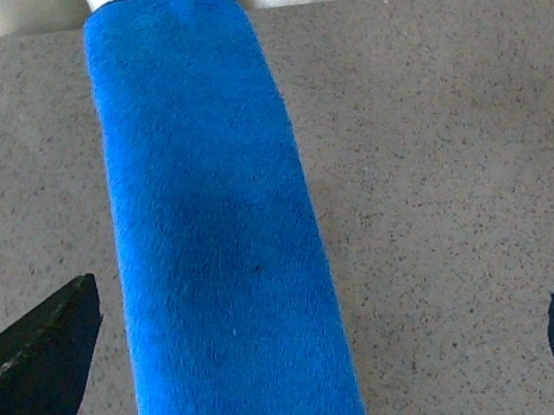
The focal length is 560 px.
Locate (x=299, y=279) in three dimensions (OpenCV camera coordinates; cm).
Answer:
(0.9, 3.0, 23.4)

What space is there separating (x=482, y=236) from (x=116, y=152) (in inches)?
10.02

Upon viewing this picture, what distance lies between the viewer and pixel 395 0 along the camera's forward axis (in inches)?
18.79

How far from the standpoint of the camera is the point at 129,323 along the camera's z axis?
0.231 m

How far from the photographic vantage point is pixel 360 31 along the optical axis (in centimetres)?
46.4

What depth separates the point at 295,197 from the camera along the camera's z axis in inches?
9.93

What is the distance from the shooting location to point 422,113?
42.8 centimetres

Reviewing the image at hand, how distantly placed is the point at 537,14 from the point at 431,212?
21.6cm

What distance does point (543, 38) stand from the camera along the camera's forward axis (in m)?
0.457

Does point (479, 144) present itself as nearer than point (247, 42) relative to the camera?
No

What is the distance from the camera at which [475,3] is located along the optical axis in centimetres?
47.4

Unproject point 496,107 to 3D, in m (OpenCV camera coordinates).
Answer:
(0.169, -0.077, 0.428)

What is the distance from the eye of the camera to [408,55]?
1.482 feet

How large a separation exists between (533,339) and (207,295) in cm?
23.5

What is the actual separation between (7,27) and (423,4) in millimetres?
361

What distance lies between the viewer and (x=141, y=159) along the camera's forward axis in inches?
9.51

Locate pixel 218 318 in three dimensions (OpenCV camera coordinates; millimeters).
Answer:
(-23, 43, 220)

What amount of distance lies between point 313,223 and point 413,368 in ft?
0.490

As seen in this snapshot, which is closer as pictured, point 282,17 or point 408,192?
point 408,192

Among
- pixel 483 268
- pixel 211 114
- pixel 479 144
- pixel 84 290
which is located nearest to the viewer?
pixel 84 290

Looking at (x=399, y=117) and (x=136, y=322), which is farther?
(x=399, y=117)

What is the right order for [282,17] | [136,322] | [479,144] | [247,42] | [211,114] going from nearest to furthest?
[136,322]
[211,114]
[247,42]
[479,144]
[282,17]

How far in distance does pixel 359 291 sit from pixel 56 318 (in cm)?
30.0
